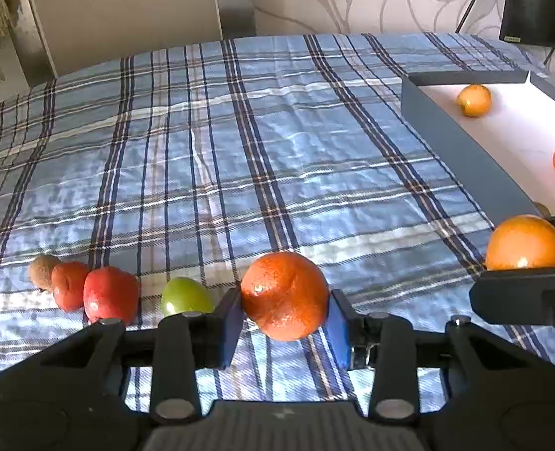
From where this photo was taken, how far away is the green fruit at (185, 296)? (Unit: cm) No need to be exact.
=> 18 cm
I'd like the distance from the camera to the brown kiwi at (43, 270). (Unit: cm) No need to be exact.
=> 21 cm
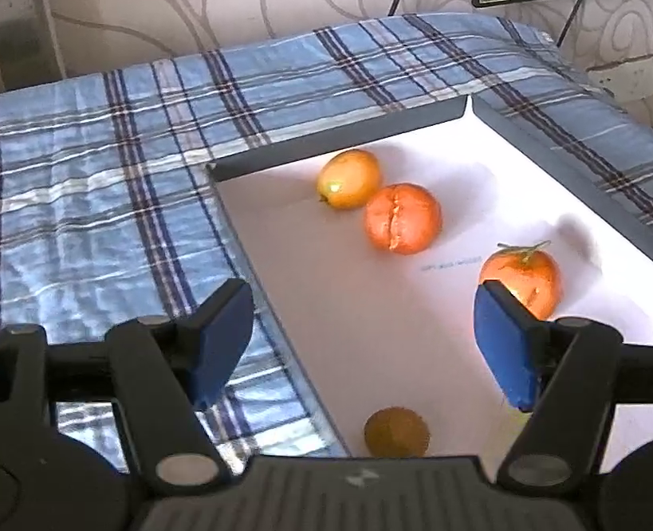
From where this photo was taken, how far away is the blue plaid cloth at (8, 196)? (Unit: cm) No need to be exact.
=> 36 cm
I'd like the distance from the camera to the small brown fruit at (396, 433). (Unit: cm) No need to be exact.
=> 22 cm
